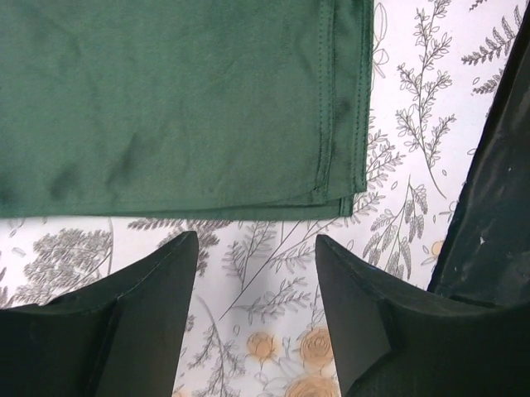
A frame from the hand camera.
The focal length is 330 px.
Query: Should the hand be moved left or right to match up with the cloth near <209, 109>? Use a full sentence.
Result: In the photo, the cloth near <209, 109> is found to the left of the gripper.
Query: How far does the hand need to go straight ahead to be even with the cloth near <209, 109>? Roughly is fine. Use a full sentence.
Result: Moving straight along its axis, the tool tip reaches the level of the cloth near <209, 109> after 8 cm.
